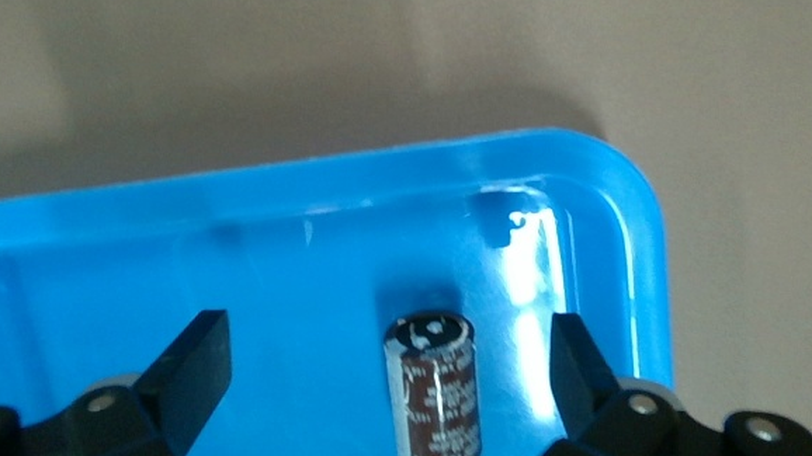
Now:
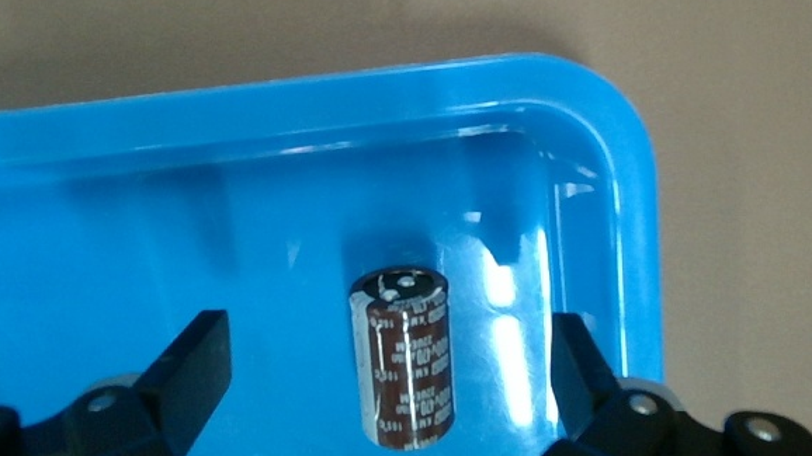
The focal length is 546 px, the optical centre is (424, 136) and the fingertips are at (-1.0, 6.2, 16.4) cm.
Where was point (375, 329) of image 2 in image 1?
[409, 376]
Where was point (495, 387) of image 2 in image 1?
[518, 418]
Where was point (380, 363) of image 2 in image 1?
[414, 407]
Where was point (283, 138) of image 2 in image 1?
[314, 206]
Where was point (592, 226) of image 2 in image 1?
[606, 275]
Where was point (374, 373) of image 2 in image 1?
[409, 415]
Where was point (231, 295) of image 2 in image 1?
[270, 337]
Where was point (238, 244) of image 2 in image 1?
[272, 291]
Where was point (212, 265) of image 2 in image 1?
[250, 308]
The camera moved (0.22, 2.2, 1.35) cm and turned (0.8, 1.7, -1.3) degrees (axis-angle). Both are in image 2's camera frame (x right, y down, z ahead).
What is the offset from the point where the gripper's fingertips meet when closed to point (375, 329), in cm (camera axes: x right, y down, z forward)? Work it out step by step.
Same point in image 1: (409, 376)
Lens distortion: small
Without the rotation = (409, 376) rotated by (-0.8, -1.7, 1.3) degrees = (387, 385)
Shift in y = 385 - 329 = 56 px
Pixels from centre = 385 - 136 = 249 px
Depth = (focal length * move down - pixels from centre * move ahead) / shift = (546 * 2.2 - 249 * 1.35) / 56 = (1201.2 - 336.15) / 56 = 865.05 / 56 = 15.4 cm
Right of the camera = (x - centre x) * depth / focal length = (375 - 424) * 15.4 / 546 = -1.4 cm
Down from the camera = (y - centre y) * depth / focal length = (329 - 136) * 15.4 / 546 = 5.4 cm
Offset = (right, down, depth) - fingertips = (-1.4, 5.4, 15.4) - (-1.0, 6.2, 16.4) = (-0.4, -0.8, -1.0) cm
Would the fingertips close on that exact spot? yes
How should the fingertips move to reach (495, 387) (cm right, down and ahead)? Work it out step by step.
Same point in image 1: (518, 418)
Lens distortion: small
Without the rotation = (518, 418) rotated by (-0.8, -1.7, 1.3) degrees = (496, 428)
Shift in y = 428 - 387 = 41 px
Pixels from centre = 428 - 136 = 292 px
Depth = (focal length * move down - pixels from centre * move ahead) / shift = (546 * 2.2 - 292 * 1.35) / 41 = (1201.2 - 394.2) / 41 = 807 / 41 = 19.7 cm
Right of the camera = (x - centre x) * depth / focal length = (495 - 424) * 19.7 / 546 = 2.6 cm
Down from the camera = (y - centre y) * depth / focal length = (387 - 136) * 19.7 / 546 = 9.1 cm
Offset = (right, down, depth) - fingertips = (2.6, 9.1, 19.7) - (-1.0, 6.2, 16.4) = (3.6, 2.9, 3.3) cm
Would the fingertips close on that exact spot? no
